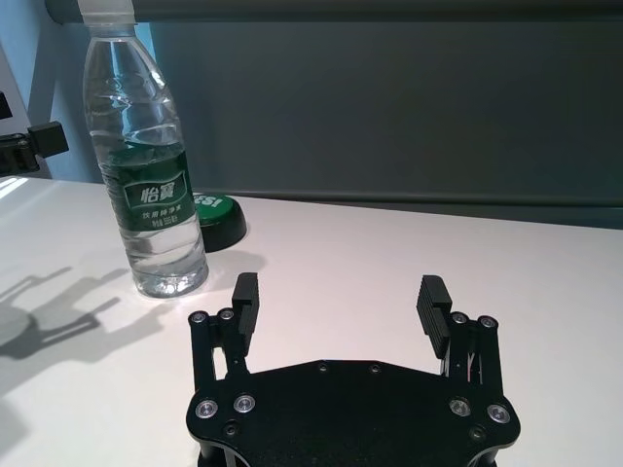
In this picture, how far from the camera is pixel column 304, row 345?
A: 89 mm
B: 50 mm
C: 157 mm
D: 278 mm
D
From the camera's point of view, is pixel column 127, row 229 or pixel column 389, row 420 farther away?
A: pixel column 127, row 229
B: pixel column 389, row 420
A
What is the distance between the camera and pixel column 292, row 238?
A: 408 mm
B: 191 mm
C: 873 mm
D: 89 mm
A
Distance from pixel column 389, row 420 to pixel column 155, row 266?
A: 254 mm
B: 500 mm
A
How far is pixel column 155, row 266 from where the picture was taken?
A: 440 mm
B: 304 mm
B
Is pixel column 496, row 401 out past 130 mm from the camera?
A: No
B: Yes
A
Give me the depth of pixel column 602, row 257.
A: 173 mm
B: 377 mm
B
